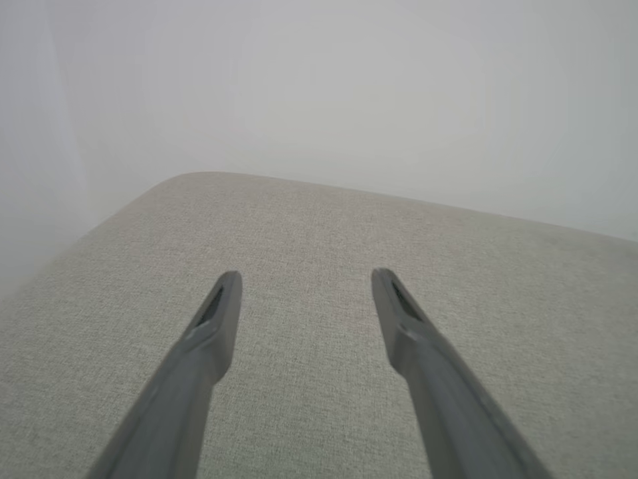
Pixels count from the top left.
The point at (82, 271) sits 0.294 metres from the camera.
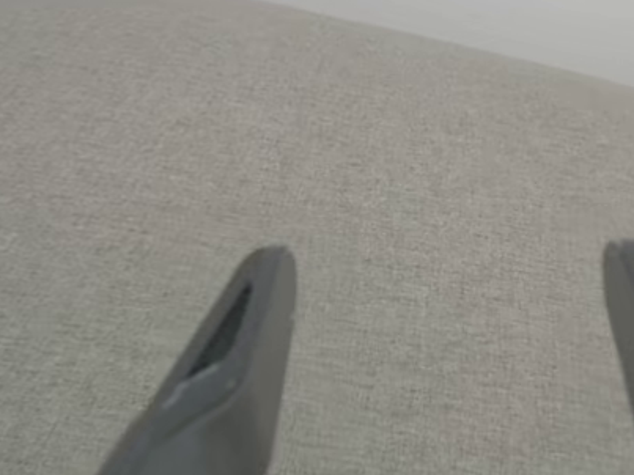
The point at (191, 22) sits 0.440 metres from the camera.
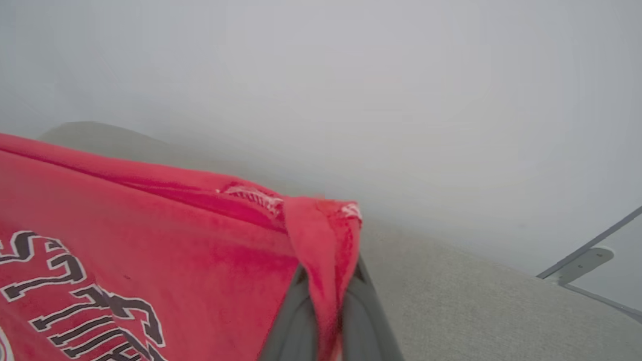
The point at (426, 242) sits 0.426 metres from the camera.
